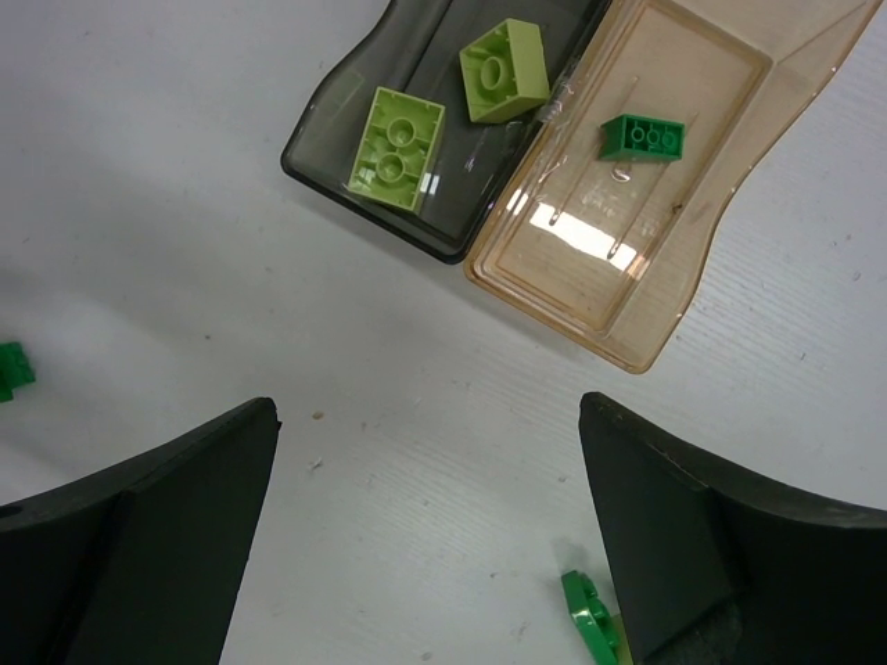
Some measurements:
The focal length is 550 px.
**Please check if the bright green lego at (503,65)'s width goes beyond 7.3 centimeters. Yes or no?**
No

**From the camera, how far is the bright green lego at (503,65)?**
22.7 centimeters

